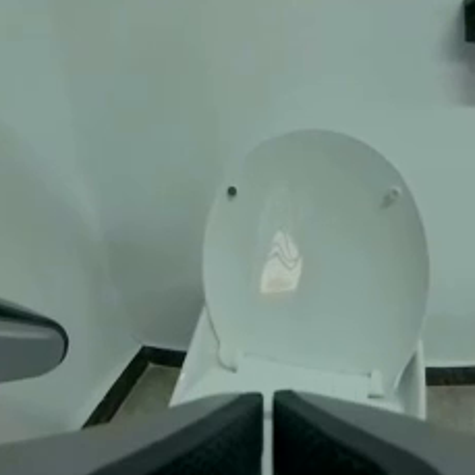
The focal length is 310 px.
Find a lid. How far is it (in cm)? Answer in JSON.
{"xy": [318, 260], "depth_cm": 48.0}
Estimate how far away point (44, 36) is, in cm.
64.3
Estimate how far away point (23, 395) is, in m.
0.61
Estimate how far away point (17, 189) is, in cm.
63.4
